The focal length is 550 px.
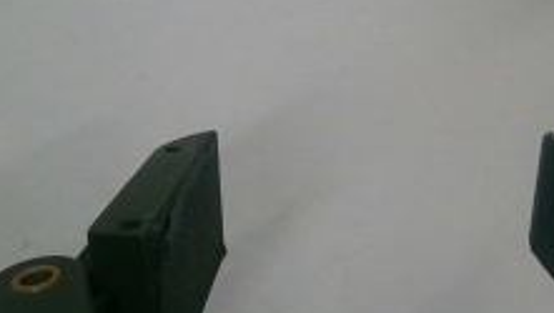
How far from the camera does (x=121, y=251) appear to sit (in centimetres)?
7.3

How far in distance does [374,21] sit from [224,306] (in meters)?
0.121

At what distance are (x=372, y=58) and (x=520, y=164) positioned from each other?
68 millimetres

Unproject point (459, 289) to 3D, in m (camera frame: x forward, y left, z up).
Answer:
(0.168, -0.058, -0.042)

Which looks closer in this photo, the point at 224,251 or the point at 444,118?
the point at 224,251

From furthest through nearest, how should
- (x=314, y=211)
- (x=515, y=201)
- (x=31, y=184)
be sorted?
(x=515, y=201) > (x=314, y=211) > (x=31, y=184)

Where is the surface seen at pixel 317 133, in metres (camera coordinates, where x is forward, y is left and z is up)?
(0.176, -0.013, 0.007)

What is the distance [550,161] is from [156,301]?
76mm

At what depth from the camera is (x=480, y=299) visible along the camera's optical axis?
0.168 meters

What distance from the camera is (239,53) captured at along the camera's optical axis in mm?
180

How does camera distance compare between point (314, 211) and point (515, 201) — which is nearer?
point (314, 211)

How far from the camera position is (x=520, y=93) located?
0.702ft

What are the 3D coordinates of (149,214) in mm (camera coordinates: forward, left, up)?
(77, 17, -8)

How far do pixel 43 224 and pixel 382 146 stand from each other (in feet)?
0.342

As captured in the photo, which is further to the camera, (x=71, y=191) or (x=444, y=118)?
(x=444, y=118)

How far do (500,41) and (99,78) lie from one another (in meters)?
0.160

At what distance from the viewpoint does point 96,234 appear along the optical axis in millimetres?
73

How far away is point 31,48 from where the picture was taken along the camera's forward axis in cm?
15.9

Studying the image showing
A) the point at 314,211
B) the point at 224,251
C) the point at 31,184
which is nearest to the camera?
the point at 224,251

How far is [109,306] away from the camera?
0.244 ft

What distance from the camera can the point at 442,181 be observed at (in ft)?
0.601

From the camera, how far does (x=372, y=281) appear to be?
0.524ft
